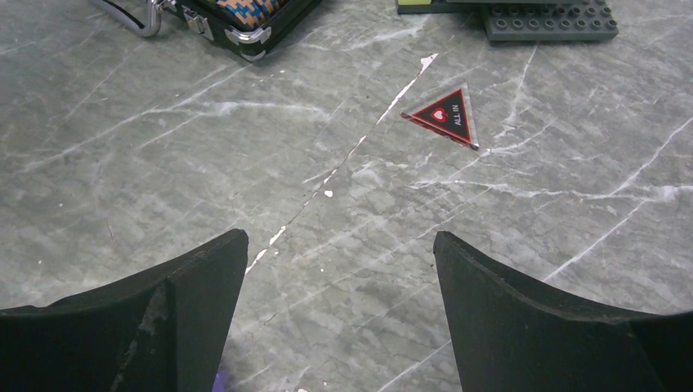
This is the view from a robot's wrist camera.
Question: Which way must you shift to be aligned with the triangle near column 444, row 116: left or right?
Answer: Confirmed: right.

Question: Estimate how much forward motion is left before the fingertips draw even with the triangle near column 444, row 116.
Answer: Roughly 17.1 centimeters.

